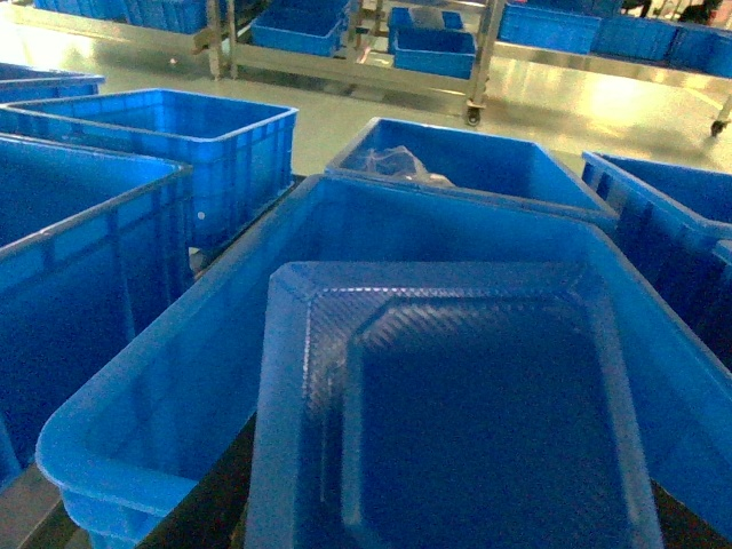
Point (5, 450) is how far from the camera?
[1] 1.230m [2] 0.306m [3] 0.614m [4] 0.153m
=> 2
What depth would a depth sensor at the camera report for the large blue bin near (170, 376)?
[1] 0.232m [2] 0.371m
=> 1
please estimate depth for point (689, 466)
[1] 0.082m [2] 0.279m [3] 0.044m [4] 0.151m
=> 2
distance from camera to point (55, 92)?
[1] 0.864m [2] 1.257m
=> 1
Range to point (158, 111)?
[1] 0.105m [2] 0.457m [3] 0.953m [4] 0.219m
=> 3
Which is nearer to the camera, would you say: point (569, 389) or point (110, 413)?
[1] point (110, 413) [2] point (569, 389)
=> 2
